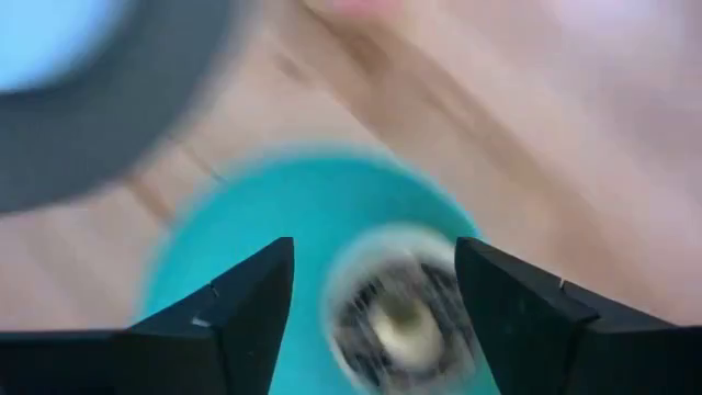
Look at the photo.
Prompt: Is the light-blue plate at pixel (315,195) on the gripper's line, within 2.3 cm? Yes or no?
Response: no

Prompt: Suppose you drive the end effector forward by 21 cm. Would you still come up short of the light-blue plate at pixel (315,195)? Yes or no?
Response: no

